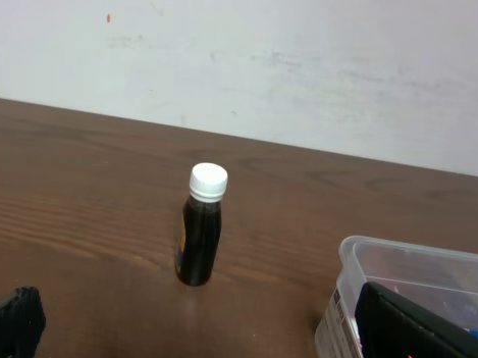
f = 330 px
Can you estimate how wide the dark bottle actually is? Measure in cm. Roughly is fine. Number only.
3
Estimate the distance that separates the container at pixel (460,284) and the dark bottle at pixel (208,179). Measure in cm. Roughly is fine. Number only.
21
